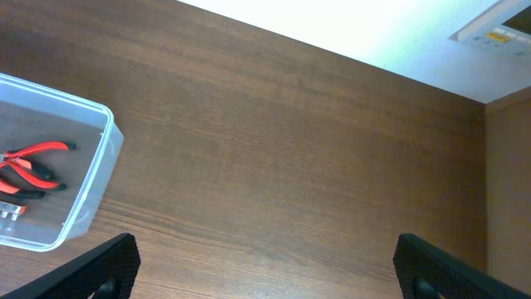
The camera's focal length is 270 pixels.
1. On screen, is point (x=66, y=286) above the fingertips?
No.
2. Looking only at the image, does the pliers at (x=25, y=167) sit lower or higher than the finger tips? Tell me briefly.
In the image, the pliers at (x=25, y=167) appears higher than the finger tips.
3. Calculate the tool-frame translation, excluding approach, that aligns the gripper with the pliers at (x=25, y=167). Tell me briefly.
Go 13 in left and 4 in down.
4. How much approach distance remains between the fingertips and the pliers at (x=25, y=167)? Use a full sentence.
Depth-wise, along the approach, the pliers at (x=25, y=167) lies in front of the fingers by 10 in.
